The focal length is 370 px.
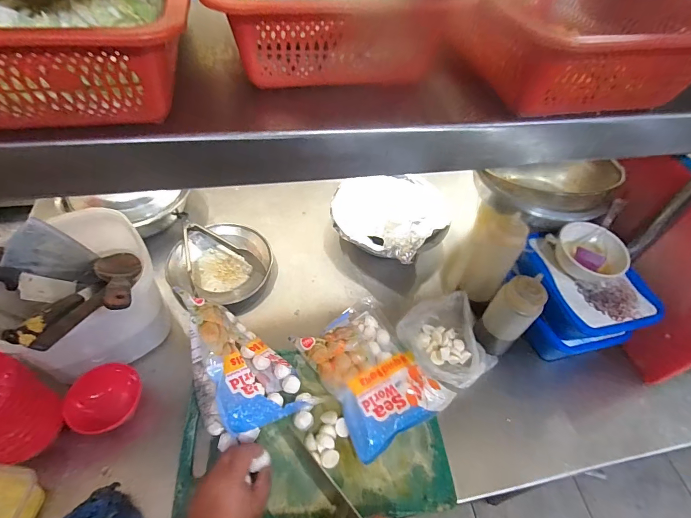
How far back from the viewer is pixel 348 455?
58.3 centimetres

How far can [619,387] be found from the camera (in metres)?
0.67

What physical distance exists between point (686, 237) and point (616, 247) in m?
0.09

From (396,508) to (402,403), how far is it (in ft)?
0.47

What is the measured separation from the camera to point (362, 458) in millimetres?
565

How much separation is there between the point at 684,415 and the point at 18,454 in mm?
1024

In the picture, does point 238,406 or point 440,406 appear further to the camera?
point 440,406

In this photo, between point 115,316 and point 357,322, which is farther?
point 357,322

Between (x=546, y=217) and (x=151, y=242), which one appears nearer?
(x=546, y=217)

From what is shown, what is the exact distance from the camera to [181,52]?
418 millimetres

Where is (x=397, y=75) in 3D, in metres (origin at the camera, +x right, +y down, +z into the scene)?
(0.049, -0.172, 0.349)

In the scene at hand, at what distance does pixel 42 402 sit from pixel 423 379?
1.845 ft

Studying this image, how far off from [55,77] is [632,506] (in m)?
1.84

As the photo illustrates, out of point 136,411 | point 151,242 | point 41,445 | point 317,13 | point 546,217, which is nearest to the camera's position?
point 317,13

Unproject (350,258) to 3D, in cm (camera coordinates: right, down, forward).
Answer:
(1.1, -0.1, 81.8)

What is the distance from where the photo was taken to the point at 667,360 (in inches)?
24.73

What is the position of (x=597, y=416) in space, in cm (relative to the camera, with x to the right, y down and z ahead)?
(43.1, 26.9, 63.8)

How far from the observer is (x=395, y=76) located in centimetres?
34.9

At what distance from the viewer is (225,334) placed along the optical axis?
1.937 ft

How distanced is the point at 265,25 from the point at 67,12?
0.577 ft

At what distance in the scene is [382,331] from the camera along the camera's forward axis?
68.9 centimetres

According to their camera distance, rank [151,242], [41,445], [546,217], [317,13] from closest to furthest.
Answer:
[317,13], [41,445], [546,217], [151,242]

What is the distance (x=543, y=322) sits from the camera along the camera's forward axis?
638 mm
